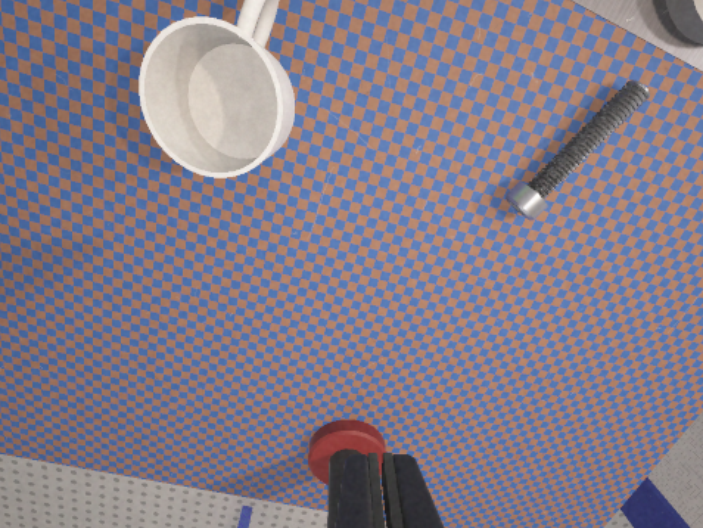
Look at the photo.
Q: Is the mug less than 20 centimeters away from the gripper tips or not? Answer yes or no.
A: no
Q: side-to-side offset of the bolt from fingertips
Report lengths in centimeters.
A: 17.3 centimeters to the right
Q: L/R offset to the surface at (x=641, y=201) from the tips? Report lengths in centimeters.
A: 25.2 centimeters to the right
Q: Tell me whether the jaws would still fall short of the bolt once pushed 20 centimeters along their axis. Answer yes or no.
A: yes
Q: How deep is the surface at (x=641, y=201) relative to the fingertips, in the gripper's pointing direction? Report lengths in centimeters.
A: 30.0 centimeters
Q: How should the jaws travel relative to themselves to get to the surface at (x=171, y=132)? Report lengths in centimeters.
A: 11.9 centimeters to the left, 4.6 centimeters up, 23.8 centimeters forward
